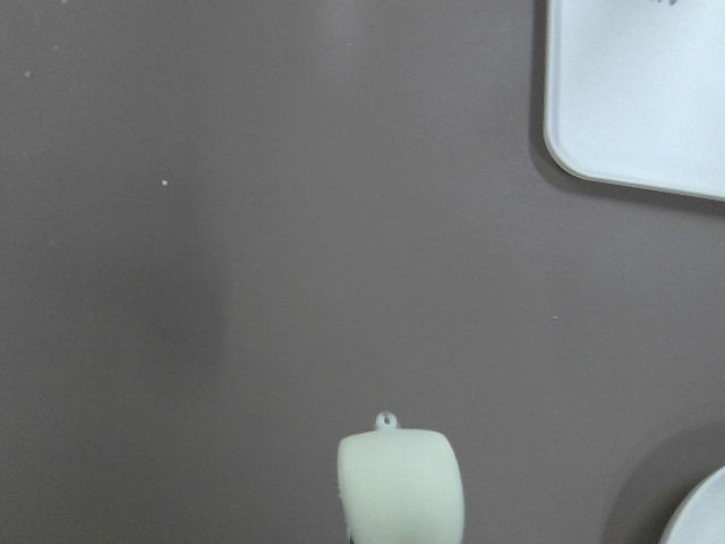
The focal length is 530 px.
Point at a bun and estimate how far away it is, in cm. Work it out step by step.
Location: (402, 489)
Opposite edges: (338, 477), (460, 477)
Size in the image = 460 - 338 = 122 px
Real size ≈ 3.3 cm
Distance = focal length * real size / size in the image = 530 * 3.3 / 122 = 14.3 cm
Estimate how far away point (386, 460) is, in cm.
13.8
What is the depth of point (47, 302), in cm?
30.4
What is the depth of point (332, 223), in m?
0.340
